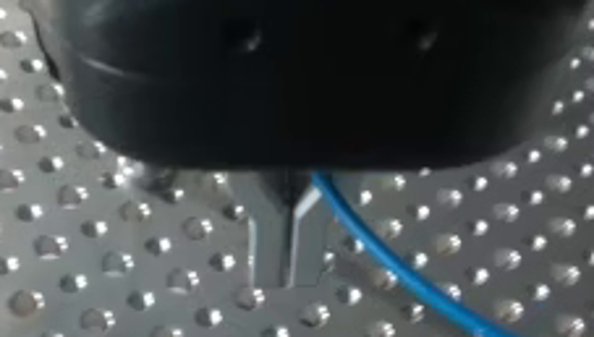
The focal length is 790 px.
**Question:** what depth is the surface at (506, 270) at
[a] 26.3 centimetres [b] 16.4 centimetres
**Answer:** [a]

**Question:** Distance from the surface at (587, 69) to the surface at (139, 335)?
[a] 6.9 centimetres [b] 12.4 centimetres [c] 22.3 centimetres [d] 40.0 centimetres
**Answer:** [c]

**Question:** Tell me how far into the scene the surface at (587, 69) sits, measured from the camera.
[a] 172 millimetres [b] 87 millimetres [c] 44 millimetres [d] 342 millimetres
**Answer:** [d]

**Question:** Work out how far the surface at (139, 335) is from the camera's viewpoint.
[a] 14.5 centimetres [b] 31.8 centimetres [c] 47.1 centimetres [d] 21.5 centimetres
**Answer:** [d]

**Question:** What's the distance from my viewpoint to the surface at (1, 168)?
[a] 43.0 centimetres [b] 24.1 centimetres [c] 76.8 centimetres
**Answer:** [b]

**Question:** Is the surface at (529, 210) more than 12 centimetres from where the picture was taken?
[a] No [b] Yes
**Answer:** [b]

